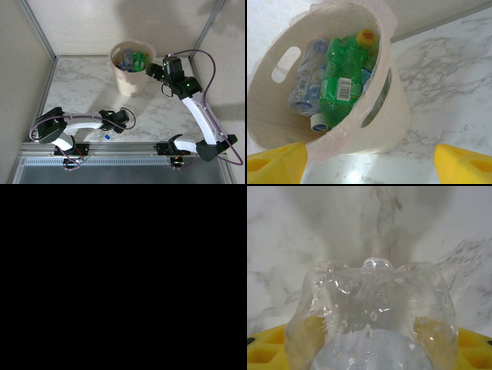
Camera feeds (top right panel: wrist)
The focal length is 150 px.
Left or right: which way must the jaws travel to line up with the green bottle at pixel (x=340, y=84)?

Left.

